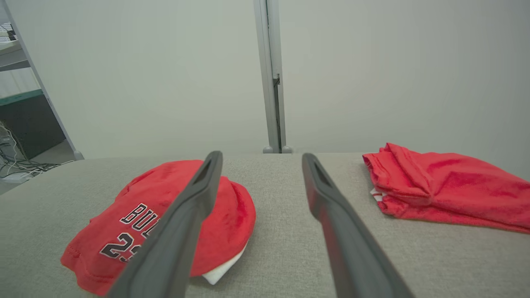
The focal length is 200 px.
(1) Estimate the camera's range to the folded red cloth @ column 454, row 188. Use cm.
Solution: 25.1
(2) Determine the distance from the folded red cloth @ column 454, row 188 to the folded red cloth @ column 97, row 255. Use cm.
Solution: 41.5
